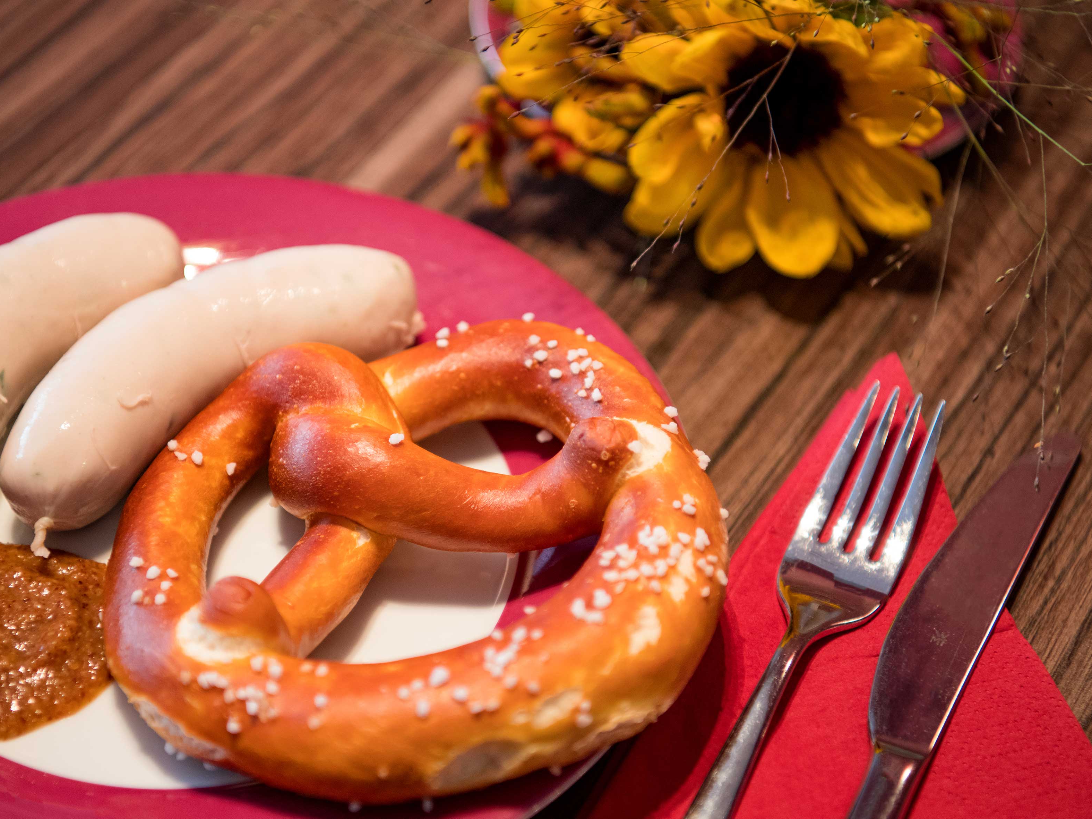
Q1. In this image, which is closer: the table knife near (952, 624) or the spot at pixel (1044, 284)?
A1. The table knife near (952, 624)

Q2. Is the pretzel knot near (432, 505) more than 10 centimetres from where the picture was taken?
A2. Yes

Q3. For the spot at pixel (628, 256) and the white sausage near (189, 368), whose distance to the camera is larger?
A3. The spot at pixel (628, 256)

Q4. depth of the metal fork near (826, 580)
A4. 30.4 centimetres

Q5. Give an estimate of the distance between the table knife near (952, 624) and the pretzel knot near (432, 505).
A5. 13.0 centimetres

